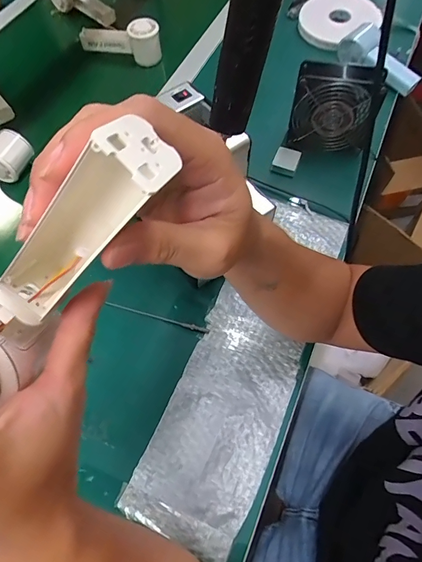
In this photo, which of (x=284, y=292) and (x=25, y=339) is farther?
(x=284, y=292)

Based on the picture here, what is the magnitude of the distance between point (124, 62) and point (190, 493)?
0.759 metres

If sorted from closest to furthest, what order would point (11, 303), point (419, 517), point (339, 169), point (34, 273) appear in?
point (11, 303)
point (34, 273)
point (419, 517)
point (339, 169)

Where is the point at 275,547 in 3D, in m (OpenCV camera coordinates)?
(0.087, 0.359, 0.507)

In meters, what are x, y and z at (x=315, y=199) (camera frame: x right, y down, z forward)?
(0.151, -0.117, 0.545)

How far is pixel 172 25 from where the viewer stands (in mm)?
1208

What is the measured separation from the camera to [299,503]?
51.4 centimetres

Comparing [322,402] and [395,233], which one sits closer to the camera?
[322,402]

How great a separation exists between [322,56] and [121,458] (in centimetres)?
75.7

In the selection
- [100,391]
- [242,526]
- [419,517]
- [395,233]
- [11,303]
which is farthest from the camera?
[395,233]

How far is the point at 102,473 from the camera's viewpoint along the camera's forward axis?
0.401 meters

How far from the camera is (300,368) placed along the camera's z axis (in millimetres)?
444

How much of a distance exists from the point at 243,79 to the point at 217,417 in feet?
1.096

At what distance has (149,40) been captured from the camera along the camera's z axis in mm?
682

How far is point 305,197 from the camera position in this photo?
54.8cm

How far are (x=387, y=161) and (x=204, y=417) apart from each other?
3.466ft

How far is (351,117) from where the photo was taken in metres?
0.533

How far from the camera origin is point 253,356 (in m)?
0.451

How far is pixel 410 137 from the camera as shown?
1.104 m

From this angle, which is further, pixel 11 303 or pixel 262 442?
pixel 262 442

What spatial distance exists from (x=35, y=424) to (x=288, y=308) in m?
0.225

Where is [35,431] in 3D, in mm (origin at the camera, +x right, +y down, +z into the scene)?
(-76, 65, 163)

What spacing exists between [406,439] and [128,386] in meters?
0.297
